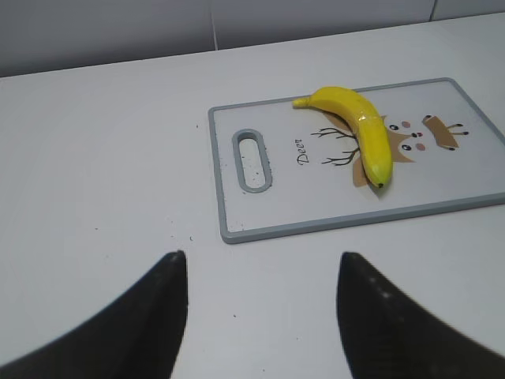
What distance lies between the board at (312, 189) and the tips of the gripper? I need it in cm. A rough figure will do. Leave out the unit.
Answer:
34
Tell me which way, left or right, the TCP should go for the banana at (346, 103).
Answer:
right
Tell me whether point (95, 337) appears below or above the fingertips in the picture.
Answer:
below
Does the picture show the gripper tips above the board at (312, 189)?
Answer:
no
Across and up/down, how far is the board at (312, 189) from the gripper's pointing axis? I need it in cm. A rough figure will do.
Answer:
right by 6, down by 10
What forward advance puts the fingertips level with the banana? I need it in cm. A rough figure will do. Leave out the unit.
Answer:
41
